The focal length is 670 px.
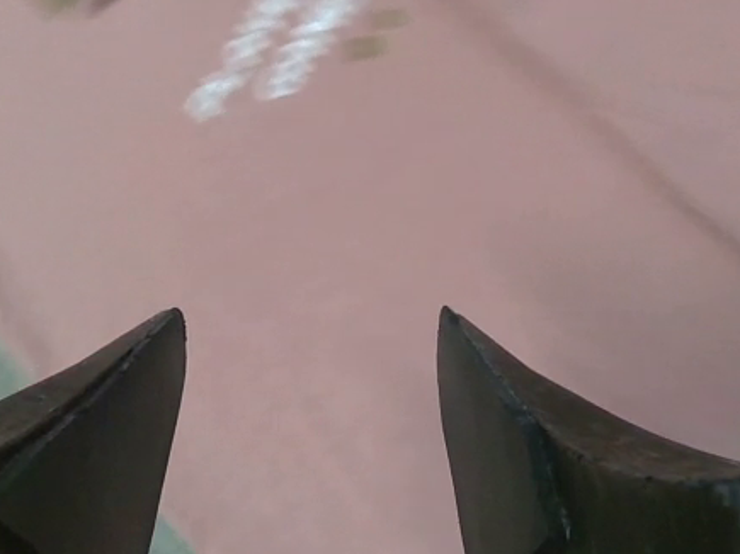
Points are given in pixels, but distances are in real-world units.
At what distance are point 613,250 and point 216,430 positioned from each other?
0.184 metres

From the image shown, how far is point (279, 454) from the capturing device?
11.66 inches

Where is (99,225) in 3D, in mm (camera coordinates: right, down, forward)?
(-125, -24, 301)

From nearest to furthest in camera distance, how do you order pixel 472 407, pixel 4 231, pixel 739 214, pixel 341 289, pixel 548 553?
1. pixel 548 553
2. pixel 472 407
3. pixel 739 214
4. pixel 341 289
5. pixel 4 231

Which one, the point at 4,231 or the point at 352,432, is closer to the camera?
the point at 352,432

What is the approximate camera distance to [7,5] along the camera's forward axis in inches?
11.67

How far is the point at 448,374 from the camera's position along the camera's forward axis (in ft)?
0.442

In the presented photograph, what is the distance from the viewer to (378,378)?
28.1cm

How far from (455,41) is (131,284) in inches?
6.95

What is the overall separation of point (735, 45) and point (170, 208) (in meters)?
0.230

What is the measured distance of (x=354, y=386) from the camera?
0.284 metres

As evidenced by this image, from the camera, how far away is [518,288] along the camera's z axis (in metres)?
0.264

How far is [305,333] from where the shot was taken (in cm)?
28.6

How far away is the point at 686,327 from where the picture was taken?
0.252 meters

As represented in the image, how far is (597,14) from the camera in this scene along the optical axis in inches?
9.61

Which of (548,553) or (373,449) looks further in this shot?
(373,449)

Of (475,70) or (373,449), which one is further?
(373,449)

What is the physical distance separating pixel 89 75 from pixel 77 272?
91 millimetres

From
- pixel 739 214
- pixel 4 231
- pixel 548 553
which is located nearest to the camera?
pixel 548 553

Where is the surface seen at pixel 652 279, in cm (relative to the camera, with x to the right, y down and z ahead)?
(10.4, 0.1, 25.3)

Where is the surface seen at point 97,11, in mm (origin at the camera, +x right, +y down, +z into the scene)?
(-122, -119, 287)

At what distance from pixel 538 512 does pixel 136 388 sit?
68 mm

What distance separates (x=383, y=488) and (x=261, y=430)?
0.059 metres
